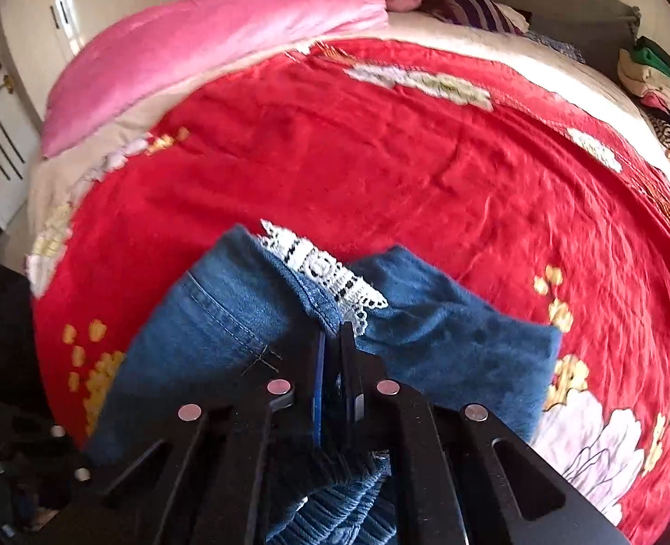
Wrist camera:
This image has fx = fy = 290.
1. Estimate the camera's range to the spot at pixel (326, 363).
Close to 4.0 inches.
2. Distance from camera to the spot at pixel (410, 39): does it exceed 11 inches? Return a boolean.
true
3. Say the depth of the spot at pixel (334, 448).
Looks like 3.2 inches.
